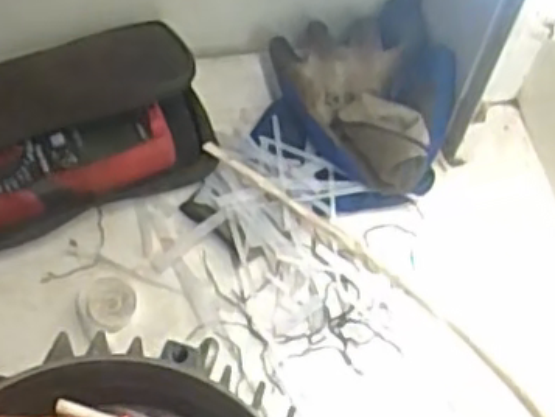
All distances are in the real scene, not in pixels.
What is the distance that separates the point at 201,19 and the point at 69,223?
0.186m

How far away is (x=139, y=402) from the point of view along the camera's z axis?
35.6 cm

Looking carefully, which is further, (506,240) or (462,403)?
(506,240)

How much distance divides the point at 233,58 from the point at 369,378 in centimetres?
27.9

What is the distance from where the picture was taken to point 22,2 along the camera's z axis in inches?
24.47

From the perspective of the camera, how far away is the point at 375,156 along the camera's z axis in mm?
611

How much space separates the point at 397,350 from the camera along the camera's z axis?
0.577 metres

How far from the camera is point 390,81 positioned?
0.632m

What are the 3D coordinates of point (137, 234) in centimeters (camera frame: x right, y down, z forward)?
(-9.7, 1.8, 60.4)

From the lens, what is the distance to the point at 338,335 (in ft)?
1.897

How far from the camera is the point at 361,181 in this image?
0.628 m

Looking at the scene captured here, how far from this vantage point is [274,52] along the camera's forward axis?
671 millimetres

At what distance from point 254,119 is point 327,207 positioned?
0.099m

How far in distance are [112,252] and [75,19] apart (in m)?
0.178

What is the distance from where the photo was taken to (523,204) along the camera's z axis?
65.4 cm

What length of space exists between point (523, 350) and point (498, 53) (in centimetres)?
20.9

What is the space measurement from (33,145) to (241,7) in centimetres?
19.3

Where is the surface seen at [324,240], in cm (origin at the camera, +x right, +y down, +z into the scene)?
(3.2, 2.2, 60.5)

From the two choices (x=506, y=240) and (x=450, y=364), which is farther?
(x=506, y=240)

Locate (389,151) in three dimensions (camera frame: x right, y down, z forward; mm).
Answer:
(78, -40, 608)
